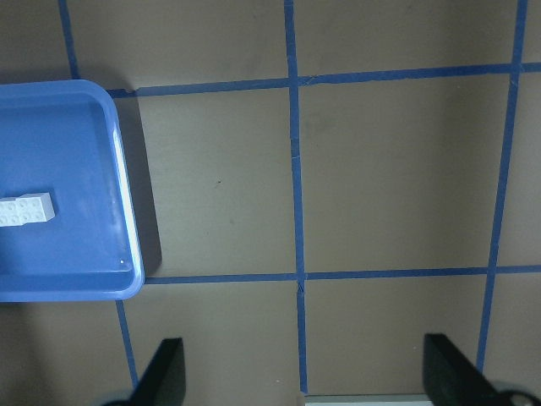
When point x=237, y=68 and point x=215, y=337 are compared by distance to the camera, the closer is point x=237, y=68.
Point x=237, y=377 and point x=150, y=52 differ in depth, and the closer of them is point x=150, y=52.
The depth of point x=283, y=85 is 436 mm.
From the lens, point x=289, y=360 is about 545 mm away.
The distance from the camera to point x=58, y=382 is 580 mm.
